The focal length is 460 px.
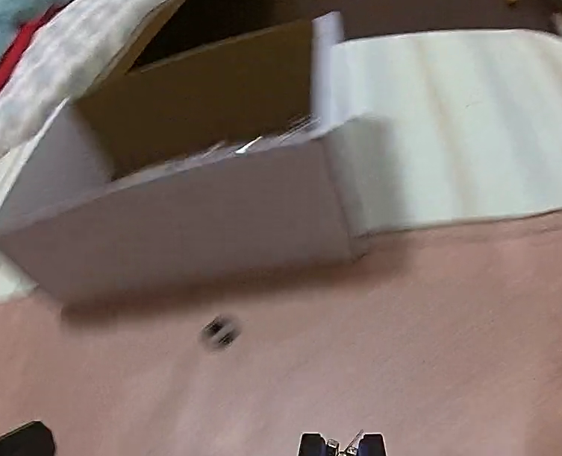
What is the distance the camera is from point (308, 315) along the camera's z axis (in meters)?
0.190

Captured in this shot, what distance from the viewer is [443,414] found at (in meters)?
0.145

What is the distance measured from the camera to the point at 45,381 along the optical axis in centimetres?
21.3

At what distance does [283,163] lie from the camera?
0.165 metres

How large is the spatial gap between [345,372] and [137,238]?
0.349 ft

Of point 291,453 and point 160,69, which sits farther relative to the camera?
point 160,69

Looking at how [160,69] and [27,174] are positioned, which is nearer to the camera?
[27,174]

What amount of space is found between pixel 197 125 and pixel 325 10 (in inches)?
60.78

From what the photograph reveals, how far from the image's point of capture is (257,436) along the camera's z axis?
160 millimetres

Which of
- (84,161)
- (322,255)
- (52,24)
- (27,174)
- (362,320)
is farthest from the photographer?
(52,24)

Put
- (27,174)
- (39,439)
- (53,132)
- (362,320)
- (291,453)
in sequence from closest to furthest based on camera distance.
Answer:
1. (39,439)
2. (291,453)
3. (362,320)
4. (27,174)
5. (53,132)

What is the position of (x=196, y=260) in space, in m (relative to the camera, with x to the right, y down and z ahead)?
(-0.038, 0.014, 0.208)

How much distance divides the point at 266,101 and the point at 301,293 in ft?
0.434

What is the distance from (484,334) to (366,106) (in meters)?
0.172

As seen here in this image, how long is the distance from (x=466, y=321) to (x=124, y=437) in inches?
6.00

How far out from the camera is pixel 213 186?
0.174 m

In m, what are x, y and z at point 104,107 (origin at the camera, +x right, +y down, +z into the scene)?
(-0.115, -0.083, 0.280)

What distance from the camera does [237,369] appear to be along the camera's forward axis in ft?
0.600

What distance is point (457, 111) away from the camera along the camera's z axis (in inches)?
10.08

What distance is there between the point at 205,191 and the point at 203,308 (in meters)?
0.062

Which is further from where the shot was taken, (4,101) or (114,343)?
(4,101)

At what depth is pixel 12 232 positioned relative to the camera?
0.193m

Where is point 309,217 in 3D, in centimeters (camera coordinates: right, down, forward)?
(1.1, -0.4, 18.5)
